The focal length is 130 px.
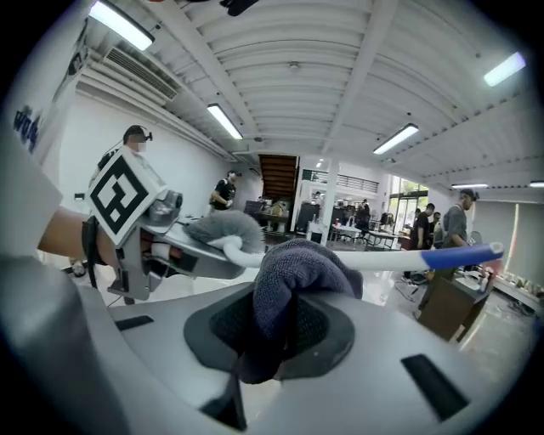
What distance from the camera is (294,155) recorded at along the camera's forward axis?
3.40m

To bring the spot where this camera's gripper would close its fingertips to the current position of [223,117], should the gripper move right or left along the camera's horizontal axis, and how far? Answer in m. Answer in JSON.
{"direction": "left", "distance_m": 0.827}

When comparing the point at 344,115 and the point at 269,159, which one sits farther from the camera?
the point at 269,159

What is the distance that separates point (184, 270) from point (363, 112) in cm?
278.4

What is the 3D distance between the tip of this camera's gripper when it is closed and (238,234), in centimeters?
6.0

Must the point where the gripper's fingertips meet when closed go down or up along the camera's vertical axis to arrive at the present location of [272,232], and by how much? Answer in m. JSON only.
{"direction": "down", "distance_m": 0.351}

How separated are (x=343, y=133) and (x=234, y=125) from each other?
2.28 meters

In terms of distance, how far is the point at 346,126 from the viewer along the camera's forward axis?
2.02 metres

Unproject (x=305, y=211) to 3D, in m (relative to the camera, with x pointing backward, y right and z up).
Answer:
(-3.705, 0.955, 0.189)

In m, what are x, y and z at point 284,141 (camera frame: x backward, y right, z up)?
(-3.197, 0.308, 2.101)

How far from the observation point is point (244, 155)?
3844 millimetres

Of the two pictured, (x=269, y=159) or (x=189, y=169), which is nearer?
(x=189, y=169)

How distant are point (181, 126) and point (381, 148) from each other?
3843 mm

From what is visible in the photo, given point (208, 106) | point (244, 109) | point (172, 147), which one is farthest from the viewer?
point (172, 147)

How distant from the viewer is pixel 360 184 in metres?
4.80

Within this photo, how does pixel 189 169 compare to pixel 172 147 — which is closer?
pixel 172 147

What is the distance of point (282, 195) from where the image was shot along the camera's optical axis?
4705mm

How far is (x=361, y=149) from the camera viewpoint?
270.7cm

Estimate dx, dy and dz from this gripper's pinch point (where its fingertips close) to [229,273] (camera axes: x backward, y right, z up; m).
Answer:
(-0.028, -0.043, -0.010)

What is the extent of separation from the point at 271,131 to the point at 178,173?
7.849ft

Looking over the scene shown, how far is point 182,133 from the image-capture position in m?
2.14

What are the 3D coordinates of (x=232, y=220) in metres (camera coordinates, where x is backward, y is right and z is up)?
(-0.141, -0.046, -0.002)

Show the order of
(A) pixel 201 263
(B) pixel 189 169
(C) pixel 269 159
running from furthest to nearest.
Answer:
(C) pixel 269 159 → (B) pixel 189 169 → (A) pixel 201 263

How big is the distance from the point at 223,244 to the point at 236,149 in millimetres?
4180

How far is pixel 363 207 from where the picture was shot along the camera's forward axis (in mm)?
3927

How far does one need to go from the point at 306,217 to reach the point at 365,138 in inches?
99.53

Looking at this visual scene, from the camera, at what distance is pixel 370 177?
179.62 inches
